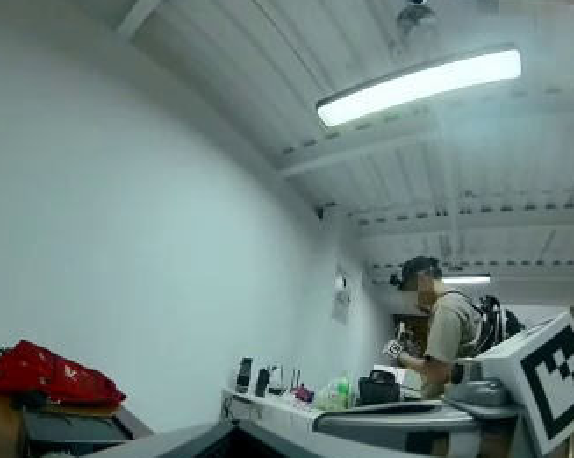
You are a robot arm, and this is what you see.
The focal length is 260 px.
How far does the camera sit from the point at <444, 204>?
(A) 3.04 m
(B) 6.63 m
(A) 3.04 m
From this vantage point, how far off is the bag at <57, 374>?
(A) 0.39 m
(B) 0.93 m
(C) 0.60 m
(C) 0.60 m
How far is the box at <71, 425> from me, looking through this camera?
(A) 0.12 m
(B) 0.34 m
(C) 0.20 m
(B) 0.34 m
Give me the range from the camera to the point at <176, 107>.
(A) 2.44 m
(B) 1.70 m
(B) 1.70 m
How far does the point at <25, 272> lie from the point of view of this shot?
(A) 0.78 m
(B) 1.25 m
(A) 0.78 m
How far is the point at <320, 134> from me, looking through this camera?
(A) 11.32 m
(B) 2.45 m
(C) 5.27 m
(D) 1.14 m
(B) 2.45 m
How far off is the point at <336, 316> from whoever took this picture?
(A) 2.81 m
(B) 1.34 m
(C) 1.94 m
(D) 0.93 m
(A) 2.81 m
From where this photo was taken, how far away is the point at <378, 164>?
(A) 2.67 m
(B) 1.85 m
(A) 2.67 m
